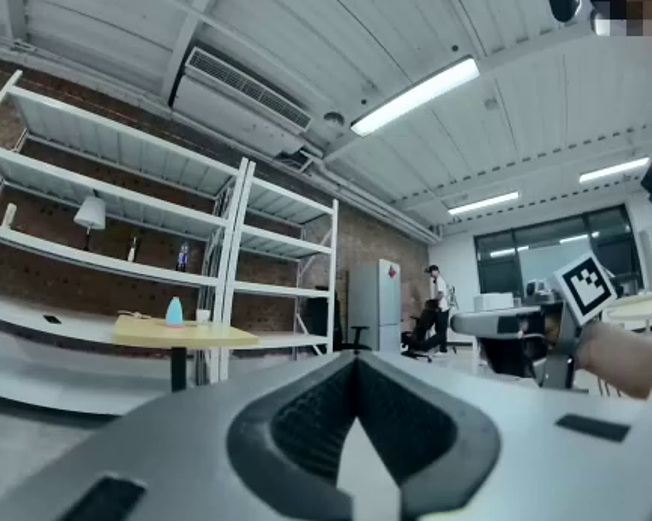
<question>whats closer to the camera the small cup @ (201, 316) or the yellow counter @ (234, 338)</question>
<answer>The yellow counter.</answer>
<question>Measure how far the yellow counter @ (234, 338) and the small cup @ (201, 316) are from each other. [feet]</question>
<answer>Around 1ft.</answer>
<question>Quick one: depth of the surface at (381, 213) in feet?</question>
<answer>Around 12ft.</answer>
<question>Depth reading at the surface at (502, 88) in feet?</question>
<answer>Around 5ft.</answer>
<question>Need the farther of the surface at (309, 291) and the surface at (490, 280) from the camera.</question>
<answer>The surface at (490, 280).</answer>
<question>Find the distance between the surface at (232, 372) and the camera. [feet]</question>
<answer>Around 7ft.</answer>
